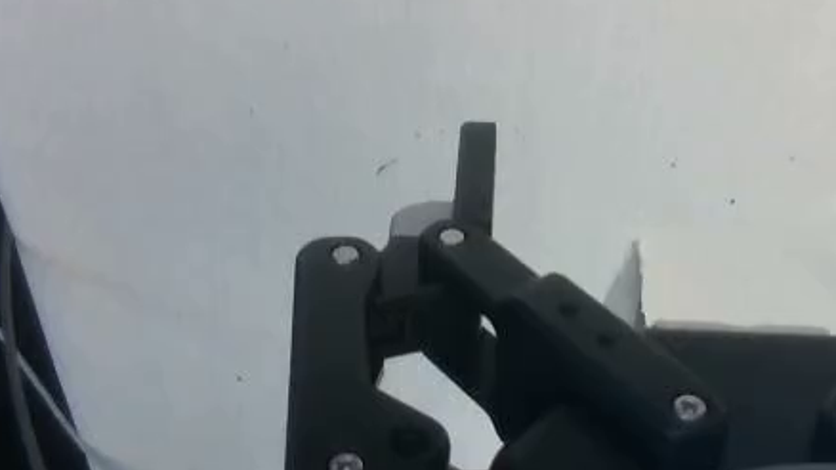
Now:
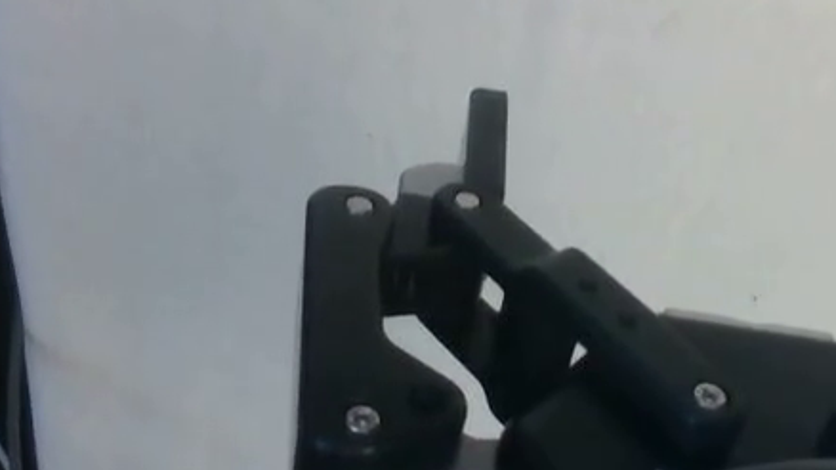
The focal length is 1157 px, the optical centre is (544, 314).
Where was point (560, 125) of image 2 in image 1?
[457, 14]
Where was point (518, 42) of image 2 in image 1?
out of view
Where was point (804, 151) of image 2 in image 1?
[692, 16]
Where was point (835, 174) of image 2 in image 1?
[726, 36]
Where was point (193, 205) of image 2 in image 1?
[140, 124]
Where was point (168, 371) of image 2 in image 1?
[151, 281]
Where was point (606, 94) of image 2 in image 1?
out of view
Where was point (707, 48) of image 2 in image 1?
out of view
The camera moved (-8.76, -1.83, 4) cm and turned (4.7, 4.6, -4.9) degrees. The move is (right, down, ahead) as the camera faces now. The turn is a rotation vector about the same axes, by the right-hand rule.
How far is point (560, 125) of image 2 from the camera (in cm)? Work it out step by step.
Match in image 1: (457, 14)
Lens distortion: small
Corrected for the turn = (457, 14) rotated by (-4.7, -4.6, 4.9) degrees = (387, 101)
Shift in x = 387 - 560 = -173 px
Pixels from centre = 387 - 544 = -157 px
Depth = (focal length * move right - pixels from centre * move ahead) / shift = (1157 * (-8.76) - (-157) * 4) / (-173) = (-10135.32 - (-628)) / (-173) = -9507.32 / (-173) = 55.0 cm
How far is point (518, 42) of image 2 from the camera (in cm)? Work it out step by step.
Match in image 1: out of view, so can't triangulate
Estimated depth: about 52.3 cm
